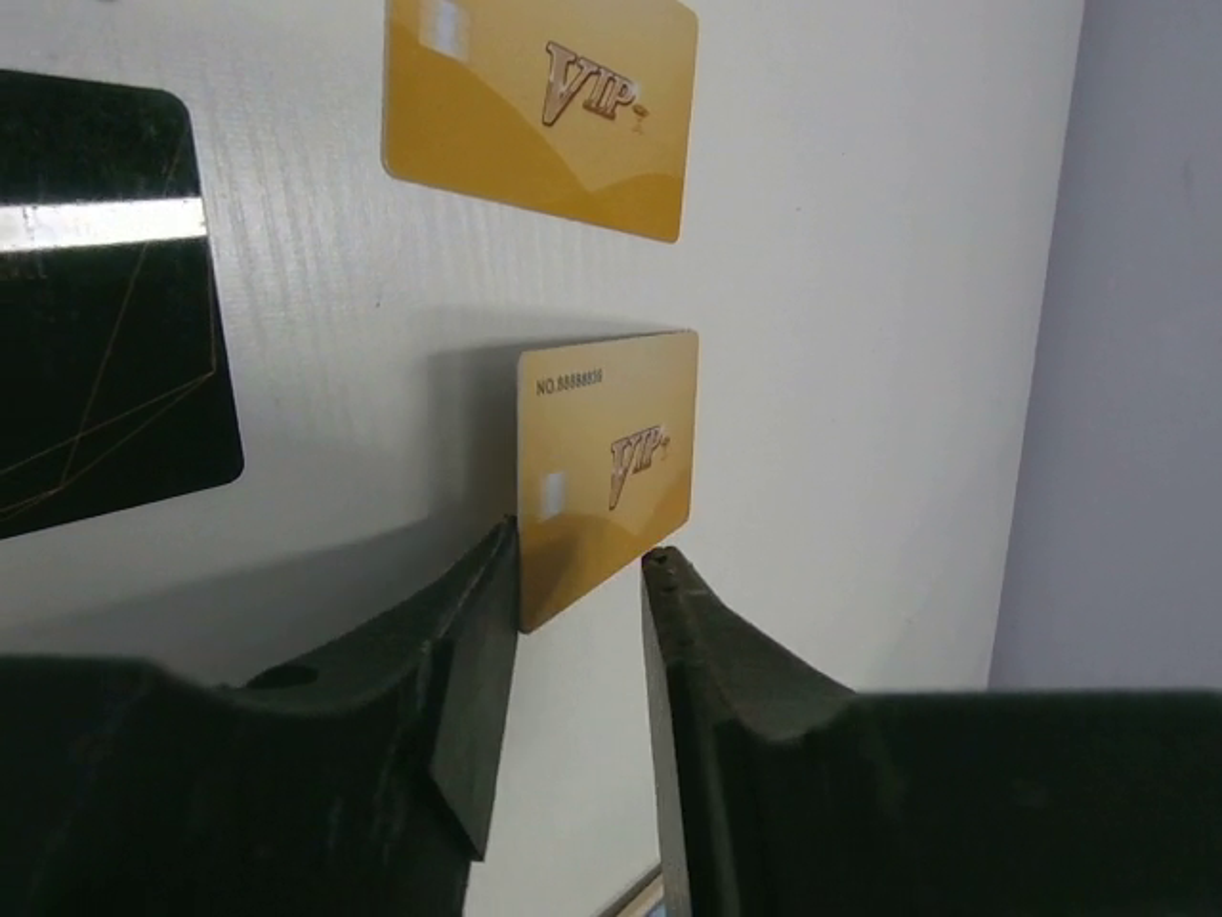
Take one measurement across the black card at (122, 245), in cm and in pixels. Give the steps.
True span ≈ 5.3 cm
Opposite edges: (122, 86), (122, 509)
Span in pixels = 509 - 86 = 423 px
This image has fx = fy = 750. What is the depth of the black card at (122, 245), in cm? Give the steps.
Depth = focal length × true span / span in pixels = 750 × 5.3 / 423 = 9.4 cm
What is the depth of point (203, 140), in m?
0.099
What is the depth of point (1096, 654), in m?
0.608
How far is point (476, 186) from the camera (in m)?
0.135
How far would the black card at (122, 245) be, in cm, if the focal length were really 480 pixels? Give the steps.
Depth = focal length × true span / span in pixels = 480 × 5.3 / 423 = 6.0 cm
